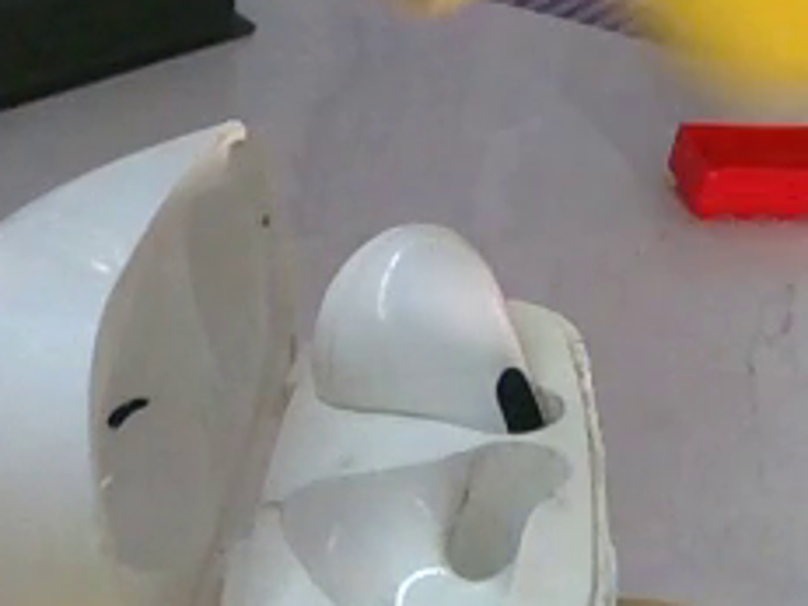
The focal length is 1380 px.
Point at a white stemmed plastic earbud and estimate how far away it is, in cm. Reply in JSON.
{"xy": [417, 338], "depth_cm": 8.5}
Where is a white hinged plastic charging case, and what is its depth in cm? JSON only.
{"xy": [138, 478], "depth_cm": 6.4}
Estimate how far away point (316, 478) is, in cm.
7.5
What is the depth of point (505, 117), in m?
0.55
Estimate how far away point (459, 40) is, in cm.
59.7
